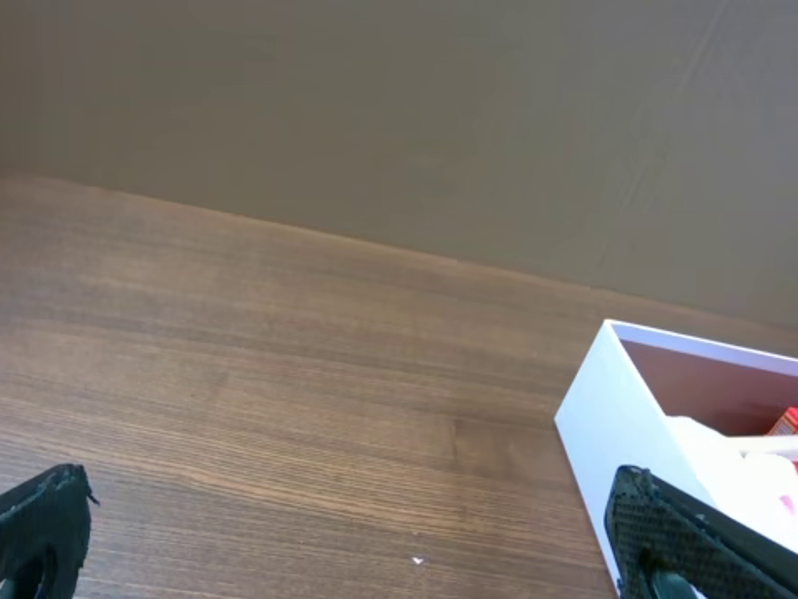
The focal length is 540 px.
How deep is the box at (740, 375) relative to the fingertips, in the gripper's pointing direction? Roughly is fine. Answer: Only counting the approach direction, the box is forward of the fingertip plane by 24 cm.
Figure out whether the box lies left or right of the hand. Answer: To line up with the box, the gripper must shift right.
